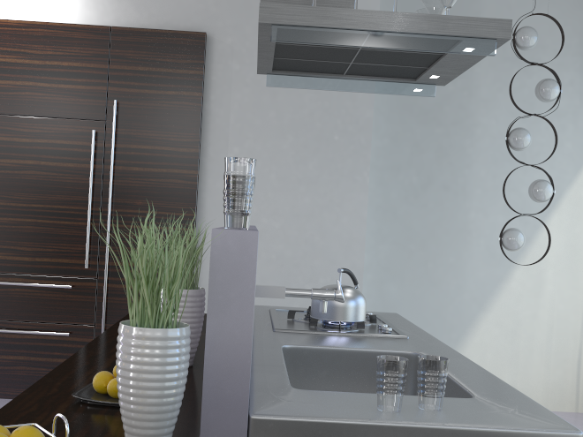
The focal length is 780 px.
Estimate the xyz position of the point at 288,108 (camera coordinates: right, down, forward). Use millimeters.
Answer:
(-21, -709, 5063)

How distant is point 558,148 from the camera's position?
603 cm

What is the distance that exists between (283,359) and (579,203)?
4332 mm

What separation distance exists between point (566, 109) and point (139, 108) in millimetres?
3243

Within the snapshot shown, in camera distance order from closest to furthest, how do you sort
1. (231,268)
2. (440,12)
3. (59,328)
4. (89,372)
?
(231,268) < (89,372) < (440,12) < (59,328)

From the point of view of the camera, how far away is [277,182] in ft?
16.6

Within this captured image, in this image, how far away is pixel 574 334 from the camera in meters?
6.03

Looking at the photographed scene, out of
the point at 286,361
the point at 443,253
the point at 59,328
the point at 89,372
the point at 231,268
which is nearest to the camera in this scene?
the point at 231,268

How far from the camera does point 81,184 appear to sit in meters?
4.94

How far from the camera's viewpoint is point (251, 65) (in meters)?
5.06

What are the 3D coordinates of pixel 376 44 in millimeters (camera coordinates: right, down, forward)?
(306, -625, 2844)

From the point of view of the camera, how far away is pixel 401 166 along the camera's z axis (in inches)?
235

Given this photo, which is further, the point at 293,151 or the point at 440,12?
the point at 293,151

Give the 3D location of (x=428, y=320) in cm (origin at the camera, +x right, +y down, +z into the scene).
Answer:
(105, 78, 598)

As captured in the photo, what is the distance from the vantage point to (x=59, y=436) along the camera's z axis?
5.23 ft

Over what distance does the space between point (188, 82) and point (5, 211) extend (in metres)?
1.41

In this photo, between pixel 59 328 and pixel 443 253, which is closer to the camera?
pixel 59 328

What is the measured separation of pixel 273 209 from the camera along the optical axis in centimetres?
506

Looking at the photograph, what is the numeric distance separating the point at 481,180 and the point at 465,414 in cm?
441

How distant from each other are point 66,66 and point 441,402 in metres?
3.85

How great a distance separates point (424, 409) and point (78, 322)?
3558 millimetres

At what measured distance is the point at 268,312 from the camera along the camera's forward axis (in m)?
3.57

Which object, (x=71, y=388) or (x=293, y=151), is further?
(x=293, y=151)
